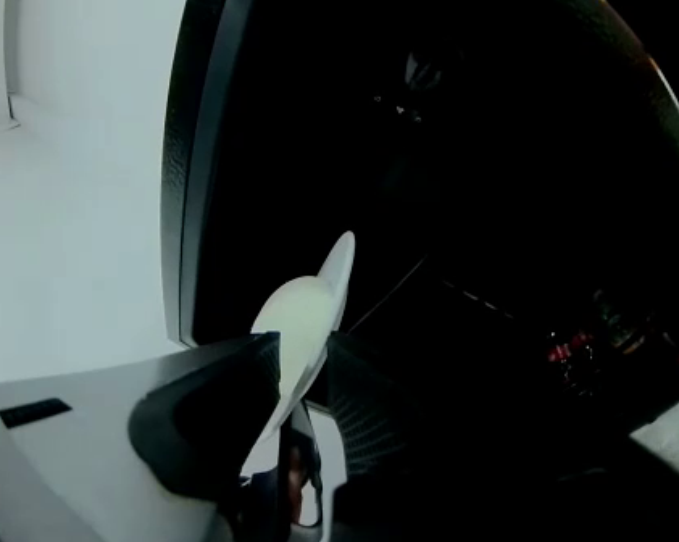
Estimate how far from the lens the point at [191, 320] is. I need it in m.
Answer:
Maybe 0.185 metres.
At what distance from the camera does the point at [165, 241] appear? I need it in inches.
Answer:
Its depth is about 5.0 inches.
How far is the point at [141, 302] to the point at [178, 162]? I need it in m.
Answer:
Close to 0.571 metres.
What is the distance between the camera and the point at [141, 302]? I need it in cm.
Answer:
I'd estimate 47.7 centimetres.
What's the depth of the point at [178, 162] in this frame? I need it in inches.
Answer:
3.6 inches.
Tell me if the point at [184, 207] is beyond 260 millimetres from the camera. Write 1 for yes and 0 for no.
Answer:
0
